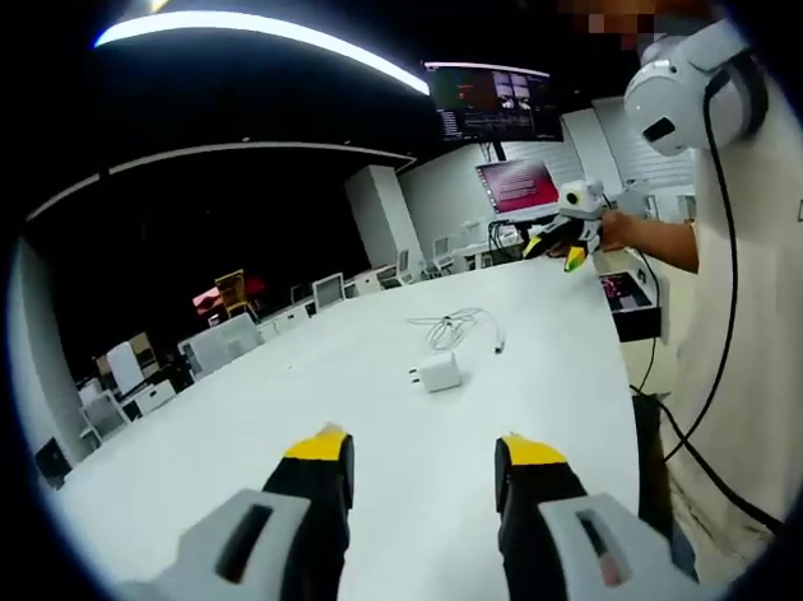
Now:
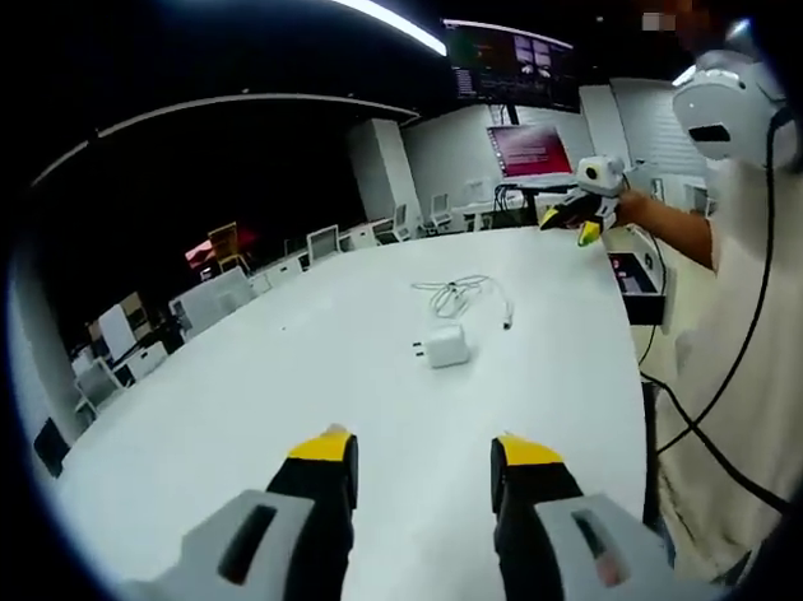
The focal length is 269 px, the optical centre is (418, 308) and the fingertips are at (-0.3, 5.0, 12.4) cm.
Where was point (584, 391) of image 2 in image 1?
[573, 401]
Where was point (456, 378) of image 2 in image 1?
[451, 400]
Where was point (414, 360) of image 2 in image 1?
[411, 387]
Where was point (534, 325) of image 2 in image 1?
[526, 347]
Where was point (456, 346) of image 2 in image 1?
[448, 371]
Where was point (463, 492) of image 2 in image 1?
[463, 504]
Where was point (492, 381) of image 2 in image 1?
[484, 399]
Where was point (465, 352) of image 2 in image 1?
[457, 375]
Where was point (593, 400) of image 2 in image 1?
[582, 409]
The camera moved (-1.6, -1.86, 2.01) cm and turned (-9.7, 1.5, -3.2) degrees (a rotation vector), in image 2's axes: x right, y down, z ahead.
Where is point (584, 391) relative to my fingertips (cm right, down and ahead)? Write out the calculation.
Match in image 1: (573, 401)
Lens distortion: noticeable, but triangulation still works here
Corrected for the turn = (573, 401) rotated by (9.7, -1.5, 3.2) degrees = (553, 359)
Disparity in y = 359 - 391 = -32 px
Pixels from centre = 359 - 308 = 51 px
Depth = (focal length · move down - pixels from centre · move ahead) / disparity = (269 · (-1.86) - 51 · 2.01) / (-32) = (-500.34 - 102.51) / (-32) = -602.85 / (-32) = 18.8 cm
Right of the camera ≈ 14.0 cm
Down from the camera ≈ 7.0 cm
From the fingertips = (right, down, depth) - fingertips = (14.0, 7.0, 18.8) - (-0.3, 5.0, 12.4) = (14.3, 2.0, 6.4) cm
Between the fingers? no
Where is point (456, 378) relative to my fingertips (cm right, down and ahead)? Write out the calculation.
Match in image 1: (451, 400)
Lens distortion: too large to triangulate
Depth ≈ 25.8 cm
Right of the camera ≈ 3.8 cm
Down from the camera ≈ 6.9 cm
From the fingertips = (right, down, depth) - fingertips = (3.8, 6.9, 25.8) - (-0.3, 5.0, 12.4) = (4.1, 1.9, 13.4) cm
Between the fingers? no
